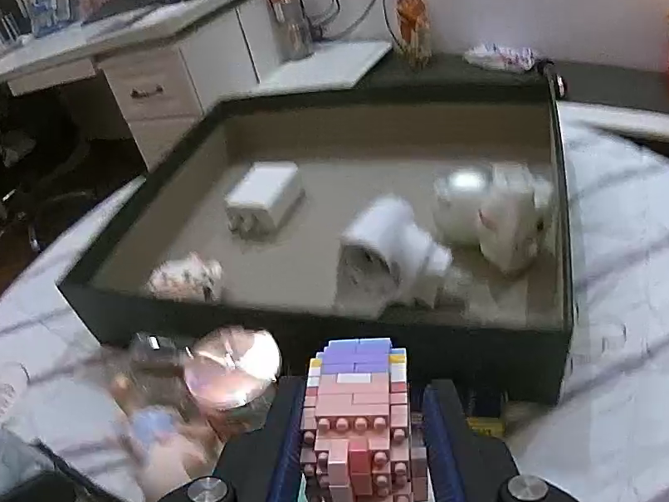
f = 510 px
The true length of the white toy @ (258, 206), not its pixel size, is 65 millimeters.
From the viewpoint of this photo, the white toy @ (258, 206) is 338 millimeters away.
